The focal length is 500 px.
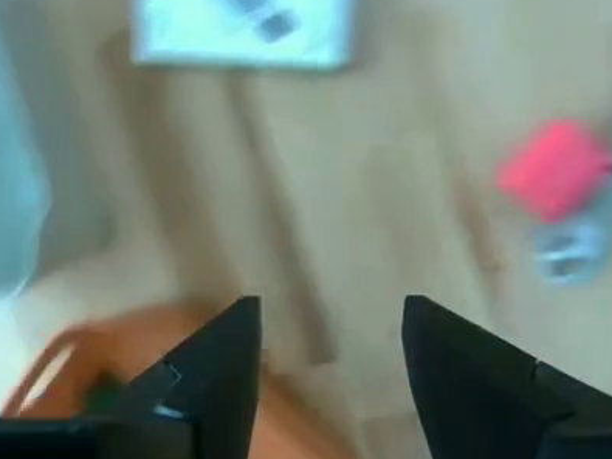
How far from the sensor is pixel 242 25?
0.273 metres

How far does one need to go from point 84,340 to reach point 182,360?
0.790 feet

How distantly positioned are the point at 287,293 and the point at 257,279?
0.020m

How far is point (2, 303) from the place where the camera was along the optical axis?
35.2cm

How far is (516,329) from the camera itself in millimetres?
280

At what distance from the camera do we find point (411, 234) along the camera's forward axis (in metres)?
0.285

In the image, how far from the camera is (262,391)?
0.311m

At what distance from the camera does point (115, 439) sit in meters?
0.036

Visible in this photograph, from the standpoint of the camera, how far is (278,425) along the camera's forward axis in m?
0.307

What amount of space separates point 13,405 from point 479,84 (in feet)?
1.006

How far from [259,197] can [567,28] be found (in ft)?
0.609

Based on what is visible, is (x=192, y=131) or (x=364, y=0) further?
(x=192, y=131)

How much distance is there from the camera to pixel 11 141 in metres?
0.330

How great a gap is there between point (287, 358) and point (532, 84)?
0.681 ft

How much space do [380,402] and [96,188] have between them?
0.223m

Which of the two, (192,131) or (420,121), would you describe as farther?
(192,131)

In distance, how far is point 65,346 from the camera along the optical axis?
0.270m

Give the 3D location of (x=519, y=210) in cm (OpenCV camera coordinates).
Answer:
(11.5, -1.0, 27.1)

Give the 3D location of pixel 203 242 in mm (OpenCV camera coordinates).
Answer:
(-64, 8, 311)

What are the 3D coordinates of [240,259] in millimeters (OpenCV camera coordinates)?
(-40, 19, 308)
